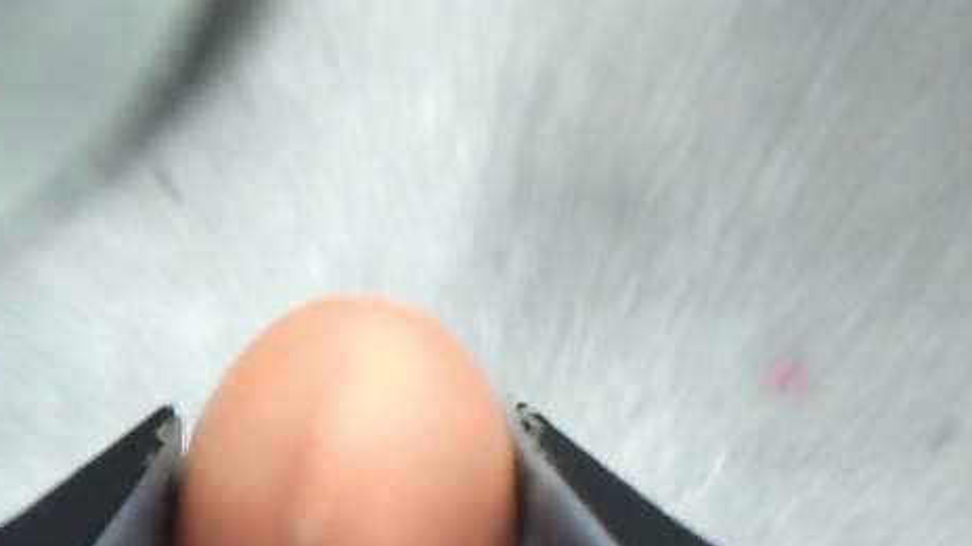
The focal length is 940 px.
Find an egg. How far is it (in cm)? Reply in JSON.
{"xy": [346, 507], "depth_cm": 10.1}
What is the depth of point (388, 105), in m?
0.237
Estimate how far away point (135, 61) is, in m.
0.209
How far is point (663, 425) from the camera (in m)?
0.227
